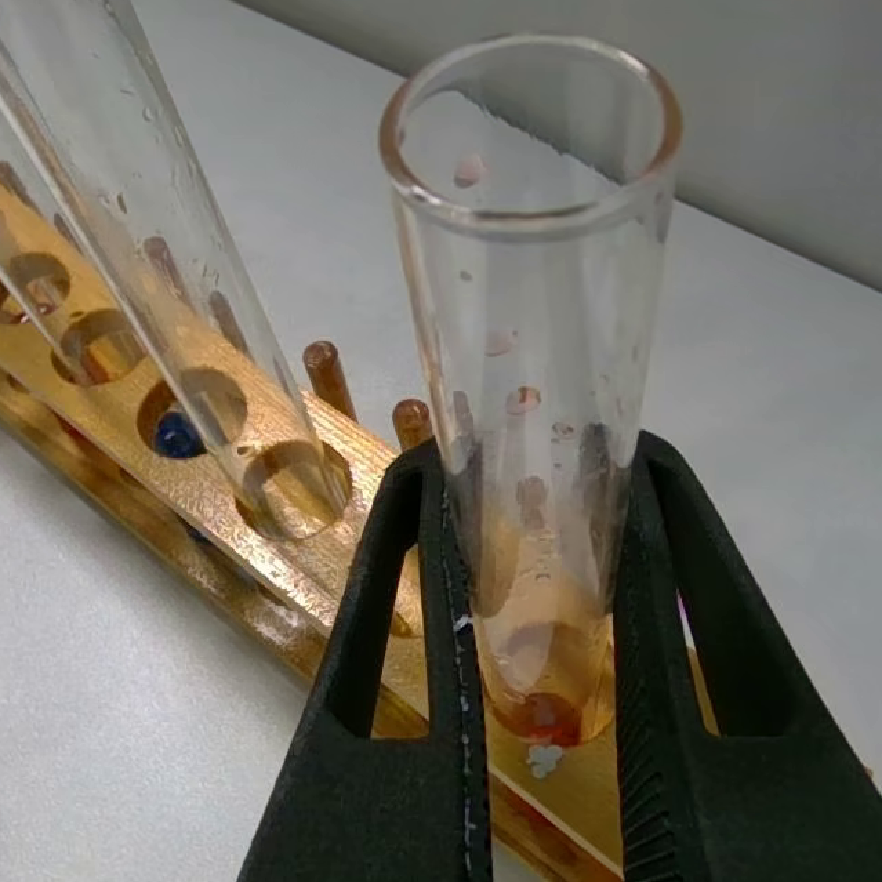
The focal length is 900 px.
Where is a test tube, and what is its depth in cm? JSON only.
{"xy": [55, 46], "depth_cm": 9.3}
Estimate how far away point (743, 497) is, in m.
0.259
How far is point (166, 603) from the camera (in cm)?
25.4
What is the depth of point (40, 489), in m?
0.280
